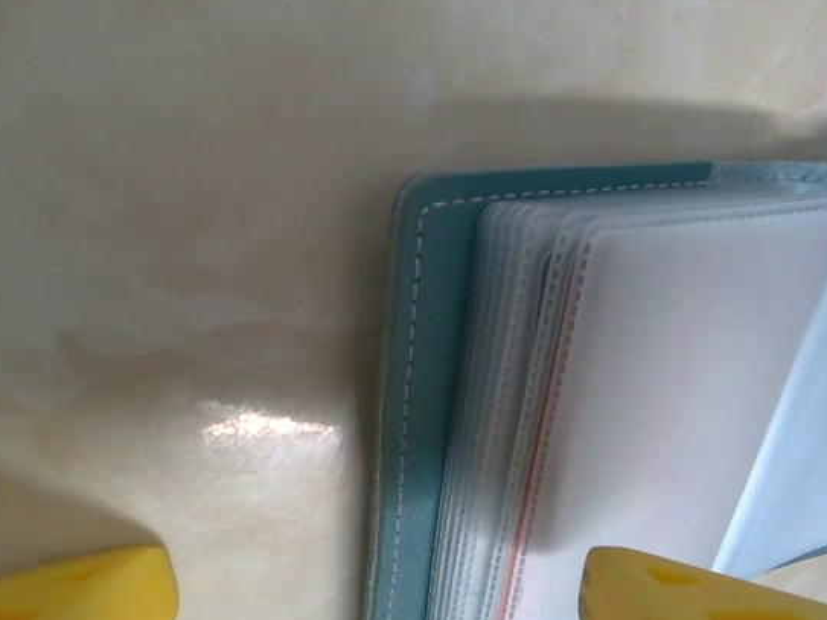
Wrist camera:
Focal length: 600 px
Say the move that gets the fingers lined up with the card holder located at (442, 204). Tell me briefly. Just 0.8 centimeters to the right and 5.6 centimeters up.
